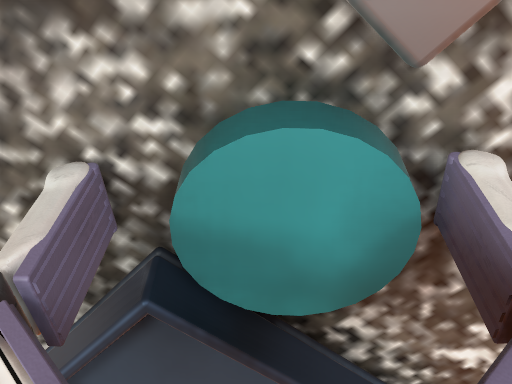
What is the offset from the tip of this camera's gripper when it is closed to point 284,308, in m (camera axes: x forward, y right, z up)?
(0.010, 0.004, -0.037)

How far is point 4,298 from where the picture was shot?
0.095m

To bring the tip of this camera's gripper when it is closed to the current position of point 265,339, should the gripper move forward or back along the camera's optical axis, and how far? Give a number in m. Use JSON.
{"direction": "forward", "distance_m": 0.021}

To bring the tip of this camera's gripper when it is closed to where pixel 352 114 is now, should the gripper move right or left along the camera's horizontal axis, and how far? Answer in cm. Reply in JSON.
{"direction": "right", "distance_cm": 2.0}

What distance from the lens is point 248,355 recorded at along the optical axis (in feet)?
0.483

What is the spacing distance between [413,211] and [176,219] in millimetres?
62

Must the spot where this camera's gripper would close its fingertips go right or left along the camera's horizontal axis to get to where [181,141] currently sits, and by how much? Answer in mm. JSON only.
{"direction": "left", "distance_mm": 25}

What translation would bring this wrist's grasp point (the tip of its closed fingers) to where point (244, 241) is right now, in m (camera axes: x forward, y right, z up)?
(-0.007, -0.008, -0.014)

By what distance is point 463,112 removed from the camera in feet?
0.391

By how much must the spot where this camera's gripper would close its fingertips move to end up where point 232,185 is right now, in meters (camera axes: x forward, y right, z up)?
(-0.018, -0.010, 0.001)

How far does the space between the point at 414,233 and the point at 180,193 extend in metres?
0.063

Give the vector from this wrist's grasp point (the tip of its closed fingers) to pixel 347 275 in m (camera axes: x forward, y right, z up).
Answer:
(0.000, 0.022, -0.025)

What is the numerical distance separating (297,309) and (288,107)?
6.6 centimetres

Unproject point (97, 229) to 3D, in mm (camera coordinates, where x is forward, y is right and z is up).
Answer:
(129, -44, -10)

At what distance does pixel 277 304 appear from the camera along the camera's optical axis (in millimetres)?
145

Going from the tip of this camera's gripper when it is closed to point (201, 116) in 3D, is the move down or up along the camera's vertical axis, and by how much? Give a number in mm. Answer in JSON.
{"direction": "up", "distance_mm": 19}

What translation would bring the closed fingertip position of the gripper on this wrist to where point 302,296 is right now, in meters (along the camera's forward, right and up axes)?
(0.006, 0.010, -0.033)

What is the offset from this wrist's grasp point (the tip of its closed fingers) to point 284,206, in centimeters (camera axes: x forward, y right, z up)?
(-1.5, 0.3, -0.4)

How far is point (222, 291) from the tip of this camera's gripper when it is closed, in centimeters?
3.5

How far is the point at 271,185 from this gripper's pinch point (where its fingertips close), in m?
0.019
